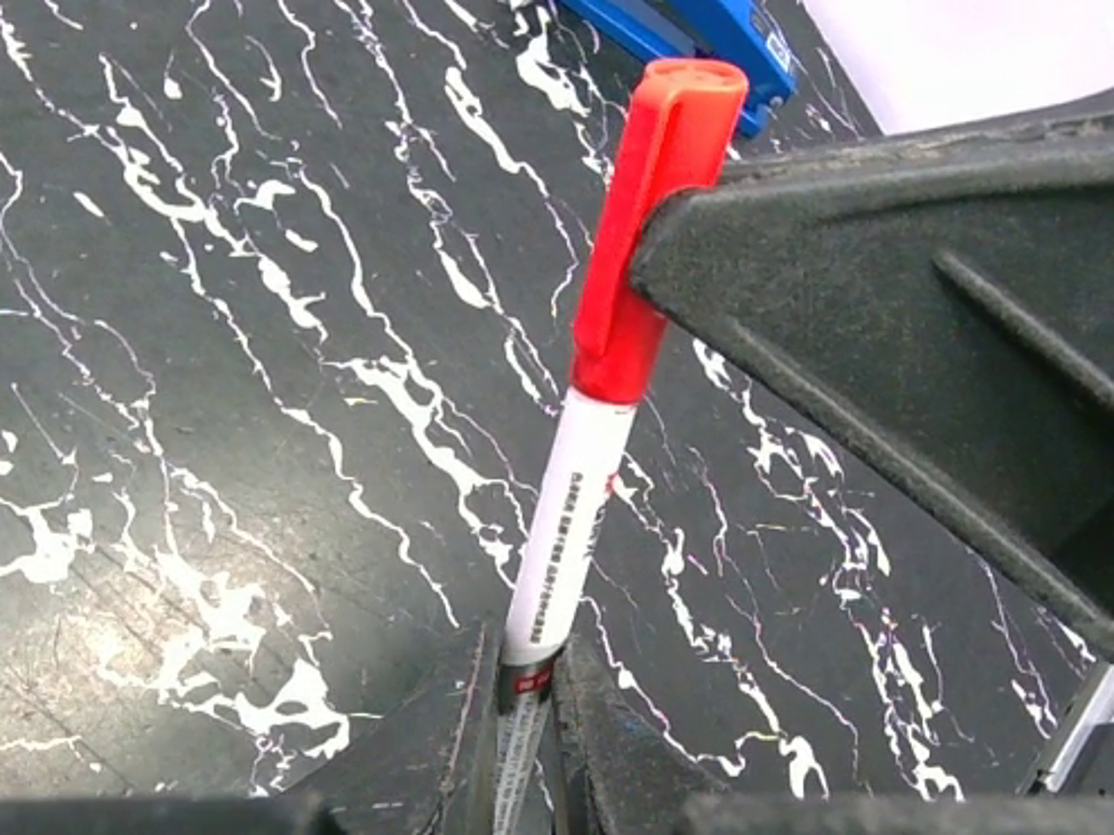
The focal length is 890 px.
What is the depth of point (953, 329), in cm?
10.7
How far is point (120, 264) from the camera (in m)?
0.282
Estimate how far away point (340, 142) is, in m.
0.338
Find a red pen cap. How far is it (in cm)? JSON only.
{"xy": [689, 102], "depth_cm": 9.5}
